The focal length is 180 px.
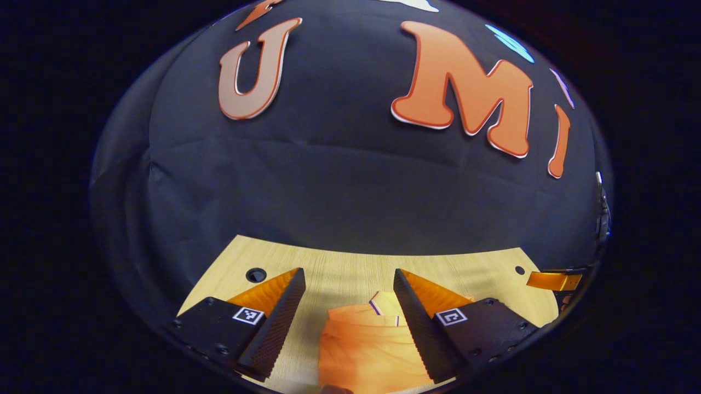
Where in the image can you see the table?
(339,268)

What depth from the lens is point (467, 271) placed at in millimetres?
437

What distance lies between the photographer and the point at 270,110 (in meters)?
0.276

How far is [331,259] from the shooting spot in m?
0.465

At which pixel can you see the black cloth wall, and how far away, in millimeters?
(350, 180), 363 millimeters

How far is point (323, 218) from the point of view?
1.385ft

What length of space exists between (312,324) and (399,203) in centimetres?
37.3

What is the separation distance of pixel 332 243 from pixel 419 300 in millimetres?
409

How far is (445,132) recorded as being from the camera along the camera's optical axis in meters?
0.284

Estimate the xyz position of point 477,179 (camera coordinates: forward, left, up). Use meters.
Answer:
(0.341, -0.306, 0.062)

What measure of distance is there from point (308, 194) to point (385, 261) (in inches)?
12.07

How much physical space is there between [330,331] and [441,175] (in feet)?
1.466

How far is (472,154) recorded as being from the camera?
30.5 centimetres

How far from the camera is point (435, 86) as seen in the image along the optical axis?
0.732ft

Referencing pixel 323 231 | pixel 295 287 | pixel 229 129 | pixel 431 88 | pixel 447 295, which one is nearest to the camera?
pixel 447 295

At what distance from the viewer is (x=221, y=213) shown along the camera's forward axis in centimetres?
40.8

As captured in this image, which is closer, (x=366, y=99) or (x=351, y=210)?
(x=366, y=99)

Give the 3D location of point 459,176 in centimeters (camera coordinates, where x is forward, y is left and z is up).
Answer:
(34.1, -24.7, 6.5)

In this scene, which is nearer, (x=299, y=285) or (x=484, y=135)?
(x=299, y=285)
